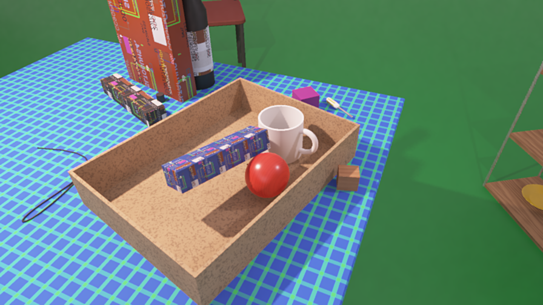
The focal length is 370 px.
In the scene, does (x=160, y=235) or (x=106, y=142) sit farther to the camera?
(x=106, y=142)

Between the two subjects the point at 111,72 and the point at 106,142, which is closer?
the point at 106,142

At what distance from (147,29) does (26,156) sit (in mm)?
362

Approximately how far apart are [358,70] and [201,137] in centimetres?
212.3

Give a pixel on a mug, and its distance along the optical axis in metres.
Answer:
(286, 138), 0.657 metres

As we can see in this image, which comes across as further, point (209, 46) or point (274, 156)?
point (209, 46)

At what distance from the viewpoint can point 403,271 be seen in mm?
1375

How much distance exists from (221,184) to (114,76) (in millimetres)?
463

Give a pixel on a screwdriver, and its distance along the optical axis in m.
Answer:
(336,106), 0.841 m

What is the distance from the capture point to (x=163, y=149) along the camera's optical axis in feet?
2.346

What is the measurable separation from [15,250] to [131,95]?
0.400m

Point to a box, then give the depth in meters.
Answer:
(215, 158), 0.558 meters

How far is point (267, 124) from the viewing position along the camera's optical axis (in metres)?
0.723

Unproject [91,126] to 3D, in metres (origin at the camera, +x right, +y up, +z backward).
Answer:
(-0.398, 0.057, -0.806)

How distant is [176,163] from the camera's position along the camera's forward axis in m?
0.544

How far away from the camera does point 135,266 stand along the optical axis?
52.9 cm

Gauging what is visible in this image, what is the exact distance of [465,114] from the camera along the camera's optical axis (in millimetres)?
2197

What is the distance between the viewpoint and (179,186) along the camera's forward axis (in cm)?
52.8

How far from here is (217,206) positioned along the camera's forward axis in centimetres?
61.4

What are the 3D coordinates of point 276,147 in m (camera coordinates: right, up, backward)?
(0.008, 0.008, -0.671)
